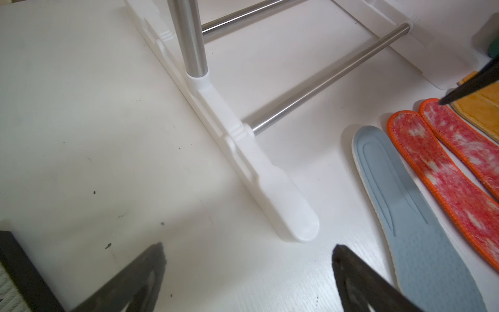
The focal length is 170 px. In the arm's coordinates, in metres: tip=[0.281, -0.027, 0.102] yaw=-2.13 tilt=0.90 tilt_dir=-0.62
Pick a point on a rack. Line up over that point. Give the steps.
Rack: pixel (286, 213)
Where the gripper would land: (242, 247)
Error right in the picture ≈ 0.038 m
Error up in the picture ≈ 0.026 m
Picture right, in the arm's axes = (cos(yaw), sin(yaw)) = (cos(-2.13), sin(-2.13)) = (-0.531, -0.848)
Picture up, in the arm's axes = (-sin(yaw), cos(yaw)) = (0.848, -0.531)
Move = error right × picture right + error up × picture up = 0.038 × (-0.531, -0.848) + 0.026 × (0.848, -0.531) = (0.002, -0.046) m
Target = tip + move = (0.281, -0.027) + (0.002, -0.046) = (0.283, -0.073) m
Length of the move = √(0.002² + (-0.046)²) = 0.046 m
Lined up before the move (within 0.02 m)? 0.046 ≥ 0.02, so no
